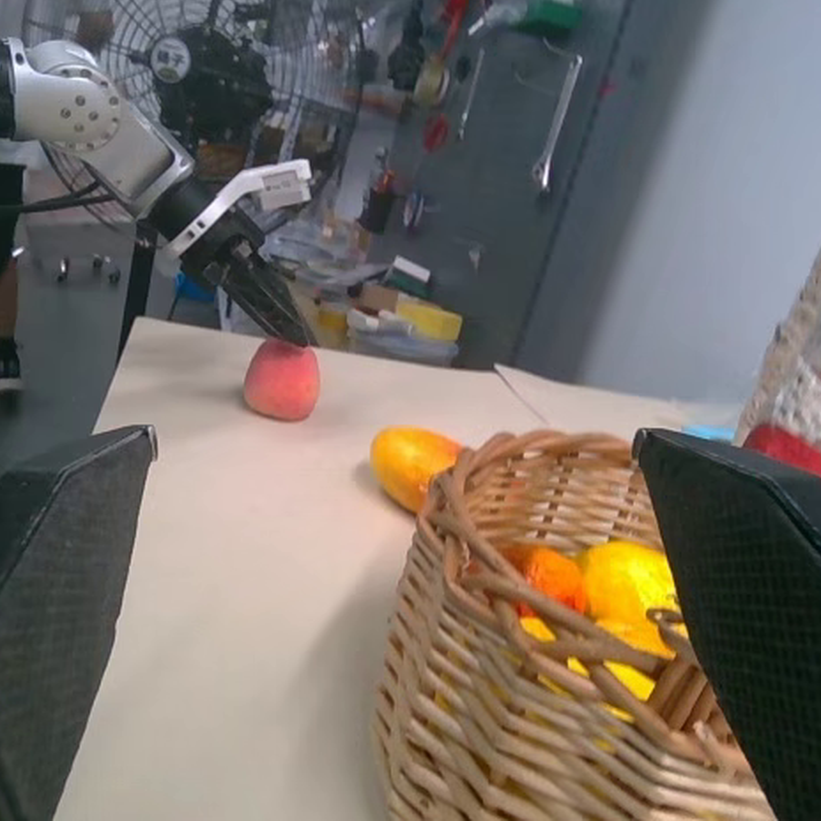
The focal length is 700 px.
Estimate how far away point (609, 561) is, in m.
0.310
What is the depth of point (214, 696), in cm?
26.2
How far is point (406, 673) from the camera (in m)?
0.216
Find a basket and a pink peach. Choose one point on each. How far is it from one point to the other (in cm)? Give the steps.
Basket: pixel (491, 731), depth ~ 17.7 cm
Pink peach: pixel (282, 377), depth ~ 51.3 cm
Gap in the image plane ~ 12.9 cm
Depth gap = 51.3 - 17.7 = 33.6 cm
Total distance = sqrt(gap in the image plane**2 + depth gap**2) = sqrt(12.9**2 + 33.6**2) = 36.0 cm
